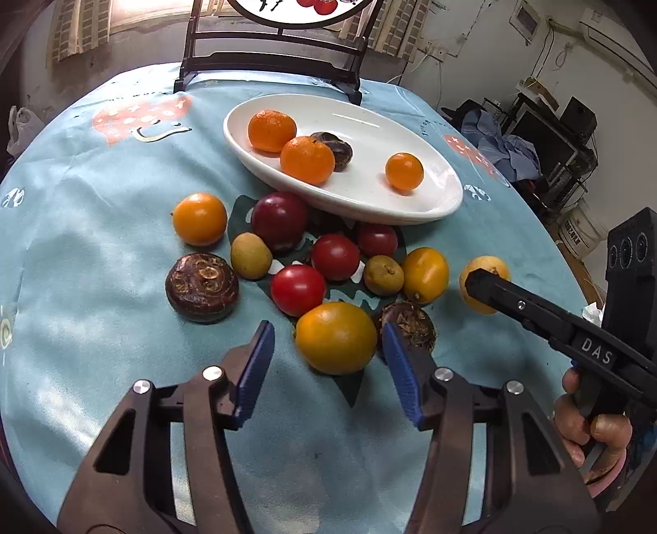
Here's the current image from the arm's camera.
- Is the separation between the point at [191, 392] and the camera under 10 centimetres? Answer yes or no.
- yes
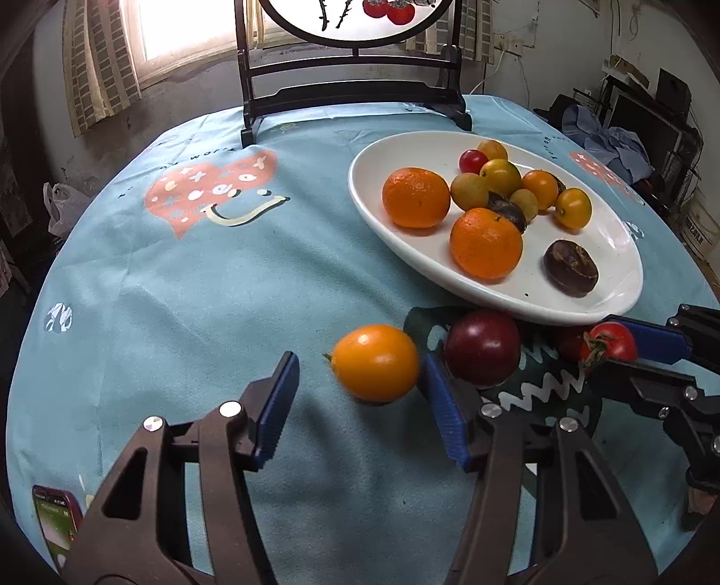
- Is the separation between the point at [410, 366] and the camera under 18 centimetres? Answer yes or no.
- yes
